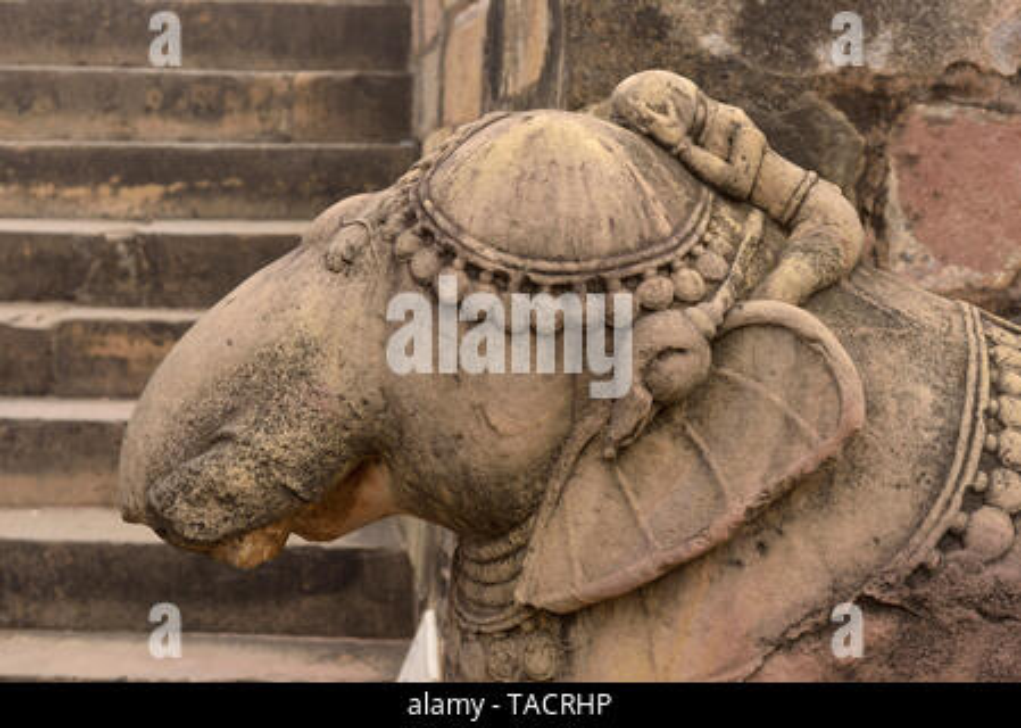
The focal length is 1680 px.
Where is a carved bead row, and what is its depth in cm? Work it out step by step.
Location: (644, 285)
Endpoints: (399, 258), (726, 276)
Size in the image = √((726 - 399)² + (276 - 258)²) = 327 px
Real size ≈ 51.2 cm
Depth = focal length · real size / size in the image = 1680 · 51.2 / 327 = 263.0 cm
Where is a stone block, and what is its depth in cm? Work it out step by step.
Location: (956, 203)
Endpoints: (944, 105), (969, 299)
Size in the image = √((969 - 944)² + (299 - 105)²) = 196 px
Real size ≈ 38.6 cm
Depth = focal length · real size / size in the image = 1680 · 38.6 / 196 = 330.9 cm
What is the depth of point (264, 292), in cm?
271.8
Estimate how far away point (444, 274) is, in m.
2.593
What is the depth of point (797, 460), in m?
2.576
